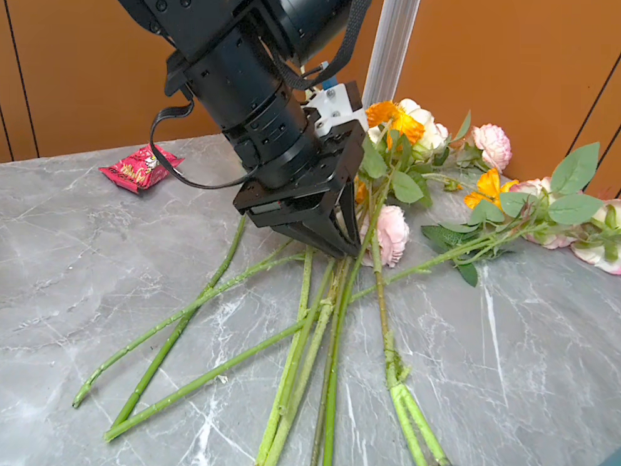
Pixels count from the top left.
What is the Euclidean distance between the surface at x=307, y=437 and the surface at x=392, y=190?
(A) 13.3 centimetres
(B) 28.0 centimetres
(B)

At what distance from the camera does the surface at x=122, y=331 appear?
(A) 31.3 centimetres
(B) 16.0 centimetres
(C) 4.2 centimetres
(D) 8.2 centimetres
(A)

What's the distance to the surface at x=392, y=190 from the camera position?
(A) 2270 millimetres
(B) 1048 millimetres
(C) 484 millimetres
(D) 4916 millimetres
(C)

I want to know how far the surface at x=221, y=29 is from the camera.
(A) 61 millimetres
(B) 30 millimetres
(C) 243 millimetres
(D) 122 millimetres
(C)

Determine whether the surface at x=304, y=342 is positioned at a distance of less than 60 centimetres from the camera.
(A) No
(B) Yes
(B)

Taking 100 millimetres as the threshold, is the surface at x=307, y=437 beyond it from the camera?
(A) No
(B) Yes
(B)

